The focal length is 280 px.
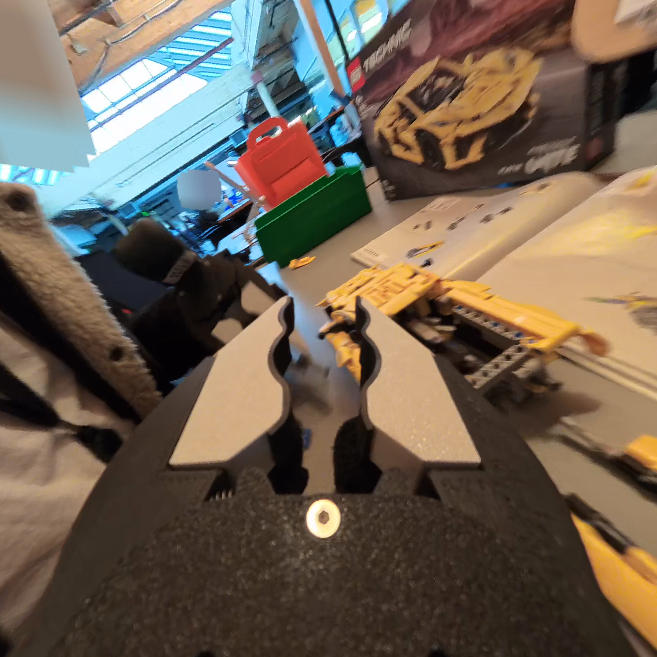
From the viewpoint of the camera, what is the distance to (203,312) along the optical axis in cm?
27.8

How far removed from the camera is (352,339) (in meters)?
0.254

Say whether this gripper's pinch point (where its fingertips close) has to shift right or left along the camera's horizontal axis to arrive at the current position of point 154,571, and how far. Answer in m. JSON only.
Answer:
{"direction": "left", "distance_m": 0.027}

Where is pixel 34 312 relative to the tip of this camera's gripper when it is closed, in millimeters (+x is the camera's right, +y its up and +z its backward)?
(-265, 0, -97)

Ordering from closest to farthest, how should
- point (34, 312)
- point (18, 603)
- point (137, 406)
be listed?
1. point (18, 603)
2. point (34, 312)
3. point (137, 406)

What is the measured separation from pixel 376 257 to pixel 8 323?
0.420m

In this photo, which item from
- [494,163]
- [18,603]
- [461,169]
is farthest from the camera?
[461,169]

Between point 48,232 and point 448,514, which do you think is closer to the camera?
point 448,514

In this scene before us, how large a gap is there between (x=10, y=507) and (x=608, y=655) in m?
0.296

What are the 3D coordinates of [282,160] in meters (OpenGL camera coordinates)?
(-0.177, 0.642, -1.052)

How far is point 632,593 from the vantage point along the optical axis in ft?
0.333

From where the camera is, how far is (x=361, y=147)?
1.121 metres

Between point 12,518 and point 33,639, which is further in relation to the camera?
point 12,518

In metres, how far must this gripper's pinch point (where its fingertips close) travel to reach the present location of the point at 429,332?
0.087

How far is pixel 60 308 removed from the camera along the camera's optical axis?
10.12 inches

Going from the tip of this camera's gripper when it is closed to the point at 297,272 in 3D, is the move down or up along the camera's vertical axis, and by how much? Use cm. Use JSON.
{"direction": "up", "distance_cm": 10.4}

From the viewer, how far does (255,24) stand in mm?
4858

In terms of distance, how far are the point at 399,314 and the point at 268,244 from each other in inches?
18.82

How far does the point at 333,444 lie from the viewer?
8.76 inches

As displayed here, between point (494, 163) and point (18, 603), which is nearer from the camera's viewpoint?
point (18, 603)

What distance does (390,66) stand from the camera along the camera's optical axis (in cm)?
44.6

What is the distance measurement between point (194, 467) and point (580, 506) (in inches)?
6.45

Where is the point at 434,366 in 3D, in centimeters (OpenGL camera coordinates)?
(3.4, -1.2, -9.0)

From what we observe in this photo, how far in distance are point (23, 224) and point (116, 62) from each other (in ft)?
18.059

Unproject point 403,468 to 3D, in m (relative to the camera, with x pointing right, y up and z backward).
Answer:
(0.018, -0.033, -0.066)

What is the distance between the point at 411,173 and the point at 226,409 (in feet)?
1.972

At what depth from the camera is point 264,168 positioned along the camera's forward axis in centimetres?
104.2
